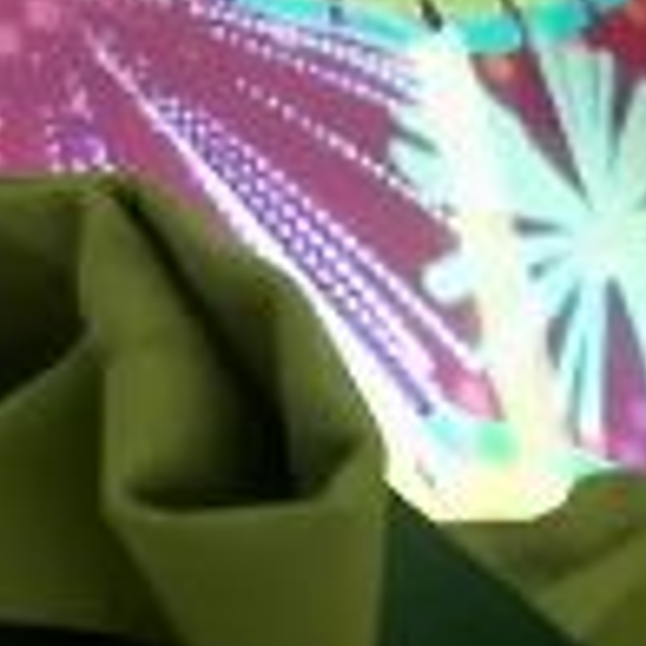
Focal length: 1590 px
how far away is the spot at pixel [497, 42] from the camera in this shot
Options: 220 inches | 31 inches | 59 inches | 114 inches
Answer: 31 inches
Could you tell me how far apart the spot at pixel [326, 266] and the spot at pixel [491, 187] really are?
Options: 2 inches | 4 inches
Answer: 4 inches
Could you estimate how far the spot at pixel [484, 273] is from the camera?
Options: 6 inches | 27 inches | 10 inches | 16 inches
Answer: 27 inches
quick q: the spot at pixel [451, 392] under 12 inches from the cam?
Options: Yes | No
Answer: No
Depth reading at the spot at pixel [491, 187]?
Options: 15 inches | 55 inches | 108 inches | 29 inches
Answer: 29 inches
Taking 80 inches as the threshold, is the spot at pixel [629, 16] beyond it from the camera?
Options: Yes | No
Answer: No
